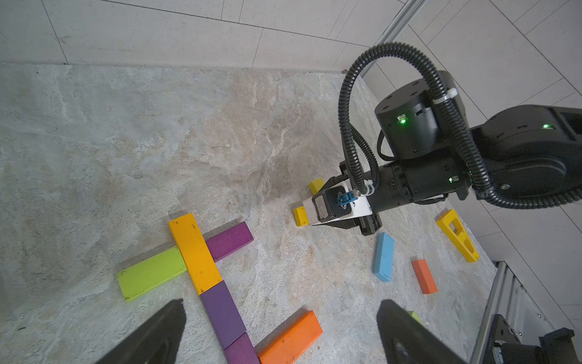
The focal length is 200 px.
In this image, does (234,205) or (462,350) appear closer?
(234,205)

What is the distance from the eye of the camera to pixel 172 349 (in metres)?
0.083

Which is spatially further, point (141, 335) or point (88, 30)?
point (88, 30)

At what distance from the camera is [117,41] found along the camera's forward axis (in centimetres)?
31.4

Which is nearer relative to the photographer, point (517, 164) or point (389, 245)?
point (517, 164)

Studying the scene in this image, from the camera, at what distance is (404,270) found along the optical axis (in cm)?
40.1

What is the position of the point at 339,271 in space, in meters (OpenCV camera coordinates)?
(0.092, 0.123, 0.333)

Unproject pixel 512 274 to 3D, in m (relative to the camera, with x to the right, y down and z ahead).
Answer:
(0.659, 0.220, 0.582)

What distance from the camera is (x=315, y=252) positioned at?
329 millimetres

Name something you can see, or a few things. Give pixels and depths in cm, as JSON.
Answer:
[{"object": "amber block", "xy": [195, 252], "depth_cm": 24.1}, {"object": "purple block", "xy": [229, 240], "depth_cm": 26.5}, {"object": "lime block", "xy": [151, 272], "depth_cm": 21.5}]

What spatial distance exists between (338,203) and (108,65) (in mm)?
410

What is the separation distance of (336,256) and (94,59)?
1.581 feet

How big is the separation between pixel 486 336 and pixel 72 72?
33.33 inches

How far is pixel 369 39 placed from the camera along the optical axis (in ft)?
2.033

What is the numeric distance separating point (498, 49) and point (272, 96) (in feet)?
1.849

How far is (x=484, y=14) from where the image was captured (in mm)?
496

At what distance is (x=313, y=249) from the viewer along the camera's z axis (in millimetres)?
330

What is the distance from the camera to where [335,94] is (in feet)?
1.868
